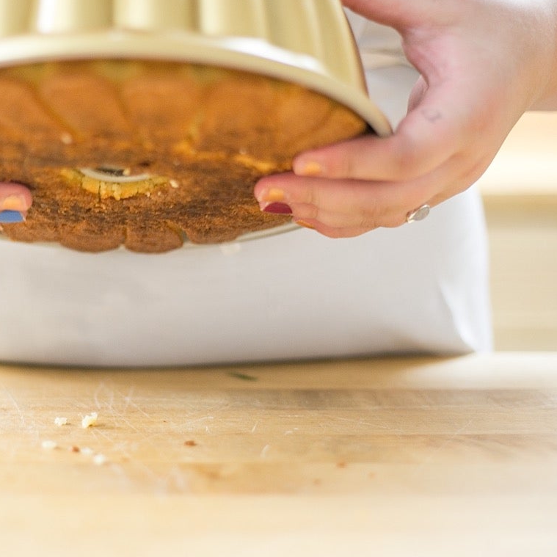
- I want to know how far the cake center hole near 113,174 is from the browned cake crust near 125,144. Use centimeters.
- ~8.2 cm
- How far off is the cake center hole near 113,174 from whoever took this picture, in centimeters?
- ~55.9 cm
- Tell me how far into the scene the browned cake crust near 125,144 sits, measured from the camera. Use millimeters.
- ~477 mm
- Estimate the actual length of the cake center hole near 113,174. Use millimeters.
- ~36 mm
